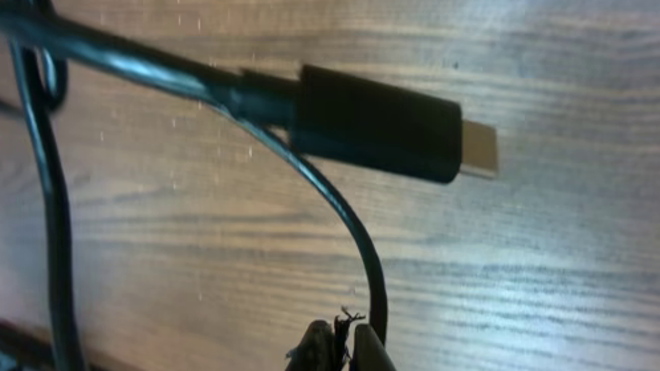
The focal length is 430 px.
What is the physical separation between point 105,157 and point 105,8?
0.10 m

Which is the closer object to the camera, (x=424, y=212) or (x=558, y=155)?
(x=558, y=155)

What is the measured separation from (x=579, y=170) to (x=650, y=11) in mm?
59

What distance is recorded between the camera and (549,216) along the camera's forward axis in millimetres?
174

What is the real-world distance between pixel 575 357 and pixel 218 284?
0.694ft

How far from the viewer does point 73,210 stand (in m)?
0.34

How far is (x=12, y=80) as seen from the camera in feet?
1.03

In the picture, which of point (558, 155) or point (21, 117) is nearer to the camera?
point (558, 155)

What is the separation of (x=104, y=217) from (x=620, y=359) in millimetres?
330

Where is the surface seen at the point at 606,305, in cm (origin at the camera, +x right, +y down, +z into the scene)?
(11.7, 5.1, 17.5)

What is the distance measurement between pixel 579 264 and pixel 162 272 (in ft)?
0.87

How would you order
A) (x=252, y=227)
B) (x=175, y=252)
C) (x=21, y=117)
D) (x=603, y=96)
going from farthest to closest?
(x=21, y=117) > (x=175, y=252) > (x=252, y=227) > (x=603, y=96)

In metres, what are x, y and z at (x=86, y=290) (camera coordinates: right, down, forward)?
(-0.206, 0.089, 0.373)

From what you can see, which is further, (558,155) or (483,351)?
(483,351)

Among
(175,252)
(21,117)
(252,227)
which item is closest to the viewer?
(252,227)

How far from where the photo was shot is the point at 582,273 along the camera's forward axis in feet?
0.57

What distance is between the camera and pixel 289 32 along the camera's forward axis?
0.20 metres

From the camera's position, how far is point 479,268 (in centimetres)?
19.7

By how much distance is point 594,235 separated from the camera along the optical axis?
0.17m

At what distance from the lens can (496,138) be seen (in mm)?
173

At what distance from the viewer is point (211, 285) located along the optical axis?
0.29m

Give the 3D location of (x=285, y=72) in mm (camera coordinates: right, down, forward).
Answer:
(-21, -54, 208)

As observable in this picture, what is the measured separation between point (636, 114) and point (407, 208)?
0.323 feet
